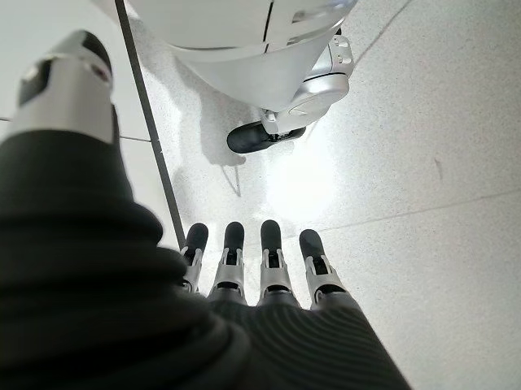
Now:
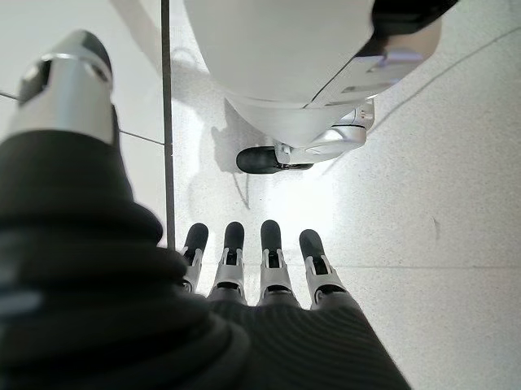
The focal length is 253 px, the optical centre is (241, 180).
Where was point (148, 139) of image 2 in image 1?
[133, 138]
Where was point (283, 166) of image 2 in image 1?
[275, 137]
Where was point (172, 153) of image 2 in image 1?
[161, 149]
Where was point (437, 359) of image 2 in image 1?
[461, 293]
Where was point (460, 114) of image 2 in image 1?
[442, 47]
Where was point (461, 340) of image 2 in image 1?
[482, 271]
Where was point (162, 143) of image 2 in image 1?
[148, 140]
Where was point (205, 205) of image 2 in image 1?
[206, 194]
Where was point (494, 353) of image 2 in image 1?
[516, 277]
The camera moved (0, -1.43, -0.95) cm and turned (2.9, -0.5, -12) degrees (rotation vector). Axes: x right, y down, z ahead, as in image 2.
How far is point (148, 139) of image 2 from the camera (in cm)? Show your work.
Same point in image 1: (133, 138)
Lens distortion: small
With the camera's turn undone = (133, 138) rotated by (-2.9, 0.5, 12) degrees = (146, 130)
Disparity in y = 130 - 139 = -9 px, too small to triangulate
Depth by eye ≈ 47.0 cm
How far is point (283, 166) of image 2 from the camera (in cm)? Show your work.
Same point in image 1: (275, 137)
Lens distortion: small
With the camera's turn undone = (275, 137) rotated by (-2.9, 0.5, 12) degrees = (284, 158)
Disparity in y = 158 - 166 = -8 px, too small to triangulate
Depth by eye ≈ 57.9 cm
